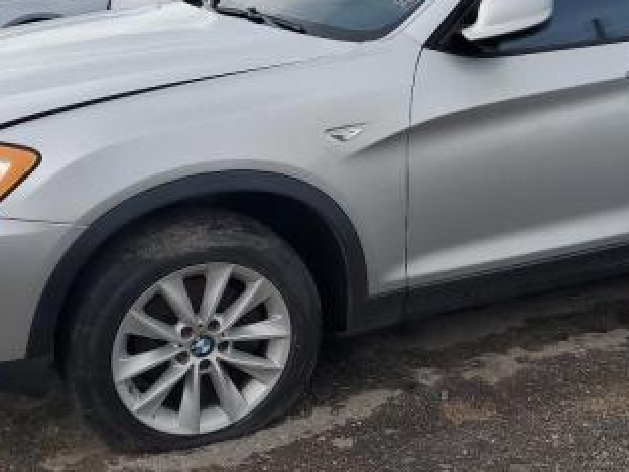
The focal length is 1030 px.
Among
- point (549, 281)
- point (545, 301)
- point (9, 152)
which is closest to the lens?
point (9, 152)

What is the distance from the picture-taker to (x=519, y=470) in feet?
10.1

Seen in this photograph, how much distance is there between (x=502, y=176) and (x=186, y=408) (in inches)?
48.7

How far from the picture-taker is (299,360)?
3.28 m

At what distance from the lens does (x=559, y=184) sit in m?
3.47

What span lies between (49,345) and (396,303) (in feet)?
3.53

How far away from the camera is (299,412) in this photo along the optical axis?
3471 mm

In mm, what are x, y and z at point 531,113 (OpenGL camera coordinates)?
(717, 403, -3345)

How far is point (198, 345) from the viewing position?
314 centimetres

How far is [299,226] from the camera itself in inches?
129

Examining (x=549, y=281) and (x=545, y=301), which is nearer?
(x=549, y=281)

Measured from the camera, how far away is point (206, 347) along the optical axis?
3.16 meters

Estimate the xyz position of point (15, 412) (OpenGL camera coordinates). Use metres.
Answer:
(-0.97, -0.57, -3.53)

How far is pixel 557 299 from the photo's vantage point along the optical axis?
4399 mm

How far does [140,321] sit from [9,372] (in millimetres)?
367

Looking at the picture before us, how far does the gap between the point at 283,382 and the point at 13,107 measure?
1150 mm

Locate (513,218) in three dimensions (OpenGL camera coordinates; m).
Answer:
(0.67, 0.06, -3.44)

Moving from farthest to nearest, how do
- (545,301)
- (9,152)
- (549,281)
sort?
(545,301)
(549,281)
(9,152)

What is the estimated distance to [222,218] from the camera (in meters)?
3.10

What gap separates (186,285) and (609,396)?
1.53m

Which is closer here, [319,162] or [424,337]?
[319,162]

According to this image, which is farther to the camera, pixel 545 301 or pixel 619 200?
pixel 545 301

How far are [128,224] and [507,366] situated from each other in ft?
5.12
